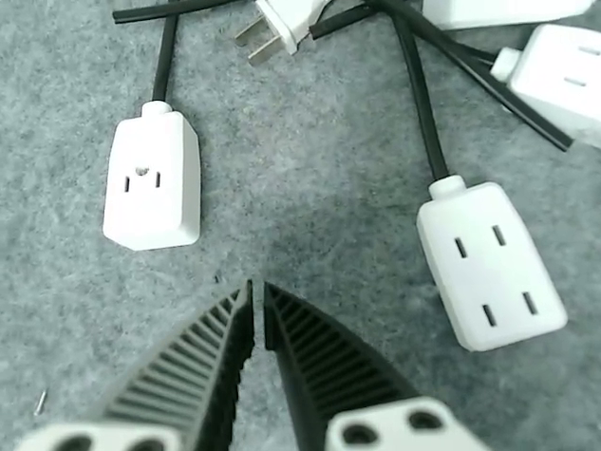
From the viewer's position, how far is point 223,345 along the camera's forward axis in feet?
0.320

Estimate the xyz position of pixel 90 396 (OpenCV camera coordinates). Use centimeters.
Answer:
(-8.1, 6.6, 16.5)

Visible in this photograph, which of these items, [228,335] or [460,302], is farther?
[460,302]

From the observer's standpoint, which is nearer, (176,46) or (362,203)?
(362,203)

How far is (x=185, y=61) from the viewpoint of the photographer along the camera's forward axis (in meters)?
0.185

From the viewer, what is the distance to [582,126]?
0.143m

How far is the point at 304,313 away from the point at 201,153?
0.303ft

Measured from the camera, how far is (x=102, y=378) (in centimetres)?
16.6

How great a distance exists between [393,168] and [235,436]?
4.45 inches

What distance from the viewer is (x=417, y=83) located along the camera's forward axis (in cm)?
16.0

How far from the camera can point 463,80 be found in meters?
0.163

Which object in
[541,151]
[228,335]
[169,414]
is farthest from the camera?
[541,151]

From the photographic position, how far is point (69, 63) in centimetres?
19.5

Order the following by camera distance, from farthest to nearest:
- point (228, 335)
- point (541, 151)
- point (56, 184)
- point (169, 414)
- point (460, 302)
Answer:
1. point (56, 184)
2. point (541, 151)
3. point (460, 302)
4. point (228, 335)
5. point (169, 414)

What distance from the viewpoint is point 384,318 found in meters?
0.152

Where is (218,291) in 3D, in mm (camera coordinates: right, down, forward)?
(-31, 25, 164)

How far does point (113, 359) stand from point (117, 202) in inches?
2.43

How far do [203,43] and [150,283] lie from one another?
10.4 cm

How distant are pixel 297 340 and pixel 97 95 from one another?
15.1cm

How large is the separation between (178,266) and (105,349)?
0.043 metres

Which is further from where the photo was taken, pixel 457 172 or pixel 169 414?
pixel 457 172

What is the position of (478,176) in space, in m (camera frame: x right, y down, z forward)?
(0.064, -0.018, 0.156)

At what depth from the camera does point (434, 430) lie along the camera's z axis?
0.072 meters
